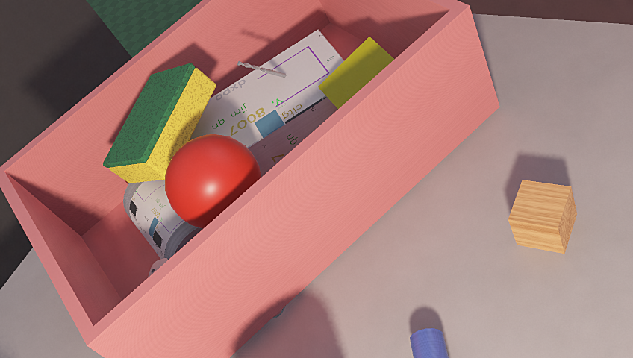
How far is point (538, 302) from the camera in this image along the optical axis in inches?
20.54

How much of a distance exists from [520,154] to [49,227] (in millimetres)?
421

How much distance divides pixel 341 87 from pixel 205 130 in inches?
5.48

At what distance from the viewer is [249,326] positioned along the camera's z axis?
0.59 meters

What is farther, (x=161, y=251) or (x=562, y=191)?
(x=161, y=251)

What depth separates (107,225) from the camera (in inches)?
29.54

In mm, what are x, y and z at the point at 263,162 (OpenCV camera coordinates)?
(-49, -15, 655)

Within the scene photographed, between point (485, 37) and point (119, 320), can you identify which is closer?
point (119, 320)

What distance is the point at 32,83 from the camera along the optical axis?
1132 mm

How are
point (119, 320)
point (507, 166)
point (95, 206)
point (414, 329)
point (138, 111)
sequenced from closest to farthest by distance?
point (119, 320) < point (414, 329) < point (507, 166) < point (138, 111) < point (95, 206)

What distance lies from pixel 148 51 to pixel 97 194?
160mm

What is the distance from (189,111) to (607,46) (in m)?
0.38

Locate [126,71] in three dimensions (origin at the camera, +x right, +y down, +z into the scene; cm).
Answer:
(-18.4, -10.4, 69.5)

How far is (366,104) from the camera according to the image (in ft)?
1.79

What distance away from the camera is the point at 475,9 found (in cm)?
122.0

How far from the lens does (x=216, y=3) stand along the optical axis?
0.71 m

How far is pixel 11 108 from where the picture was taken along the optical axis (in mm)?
1112
